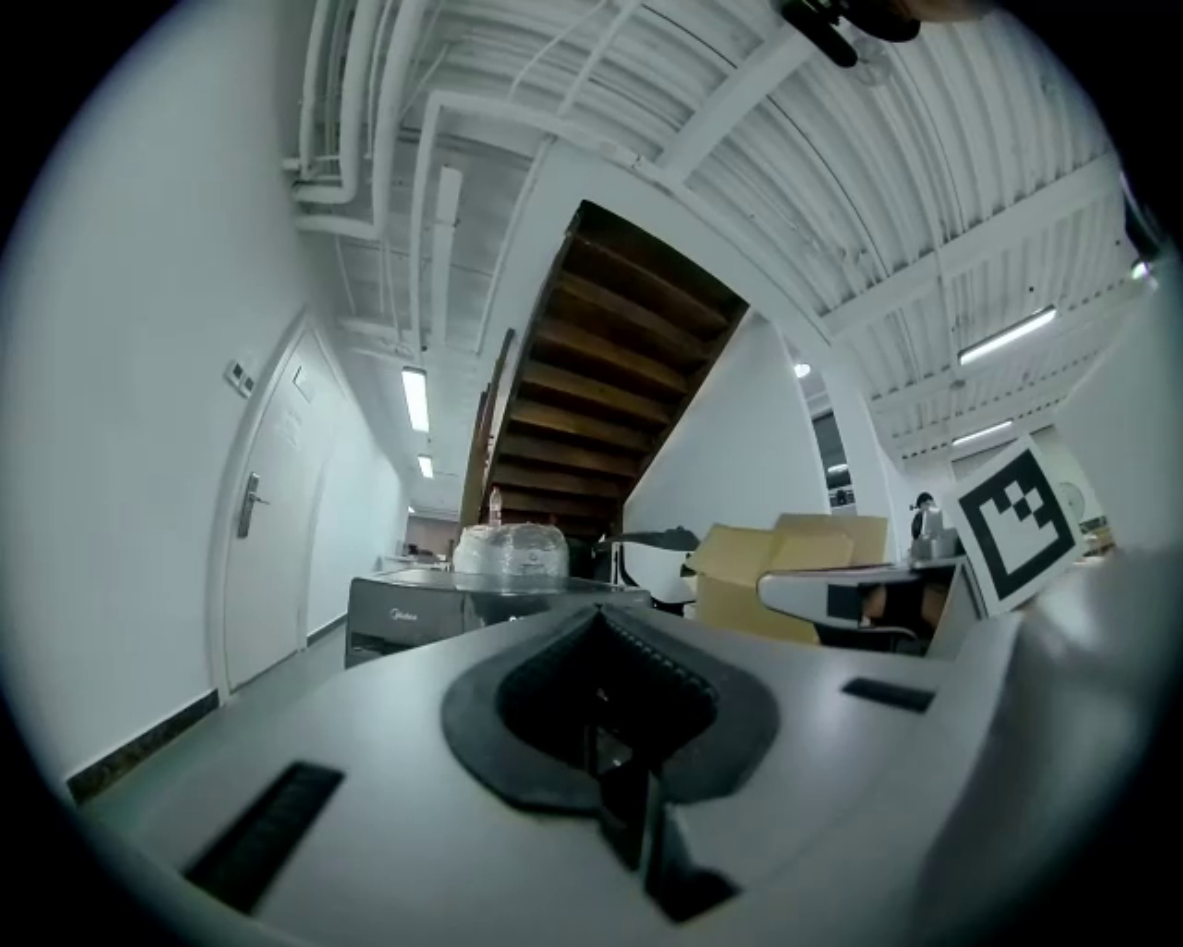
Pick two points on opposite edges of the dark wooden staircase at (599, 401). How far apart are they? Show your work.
True span ≈ 140.1 cm
Opposite edges: (503, 347), (666, 439)
Apparent span = √((666 - 503)² + (439 - 347)²) = 187 px
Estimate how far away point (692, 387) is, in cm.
190.3
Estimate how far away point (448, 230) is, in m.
0.989
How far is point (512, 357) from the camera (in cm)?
183.2
